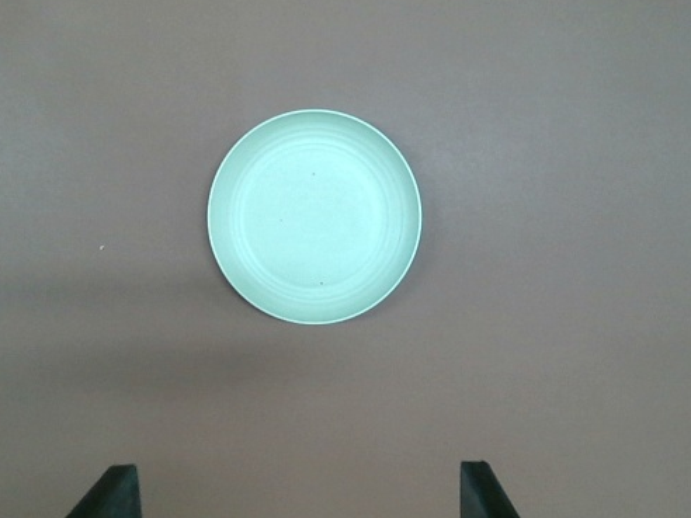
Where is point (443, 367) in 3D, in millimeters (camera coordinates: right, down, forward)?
(110, 122, 612)

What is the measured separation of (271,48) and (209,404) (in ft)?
1.29

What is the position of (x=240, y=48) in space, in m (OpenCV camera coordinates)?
(-0.110, -0.222, 0.575)

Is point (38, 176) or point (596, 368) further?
point (596, 368)

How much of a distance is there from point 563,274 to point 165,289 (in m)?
0.44

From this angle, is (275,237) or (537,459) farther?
(537,459)

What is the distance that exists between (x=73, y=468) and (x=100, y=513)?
57.4 centimetres

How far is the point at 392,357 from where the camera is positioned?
1.998ft

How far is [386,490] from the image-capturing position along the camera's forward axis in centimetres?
62.1

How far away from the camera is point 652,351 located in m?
0.62

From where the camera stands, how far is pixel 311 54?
578 mm

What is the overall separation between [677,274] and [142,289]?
59.8 centimetres

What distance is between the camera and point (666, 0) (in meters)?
0.59

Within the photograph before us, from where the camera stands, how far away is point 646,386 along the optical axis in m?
0.62

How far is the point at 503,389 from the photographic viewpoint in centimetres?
61.7

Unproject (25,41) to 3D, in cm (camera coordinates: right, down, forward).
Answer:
(-33.5, -22.8, 56.5)

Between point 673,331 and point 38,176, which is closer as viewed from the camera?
point 38,176

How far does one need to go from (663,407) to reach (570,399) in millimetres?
111

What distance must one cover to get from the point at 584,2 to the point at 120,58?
49.6cm

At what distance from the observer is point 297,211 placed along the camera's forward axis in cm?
58.7

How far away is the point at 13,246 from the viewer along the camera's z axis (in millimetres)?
582
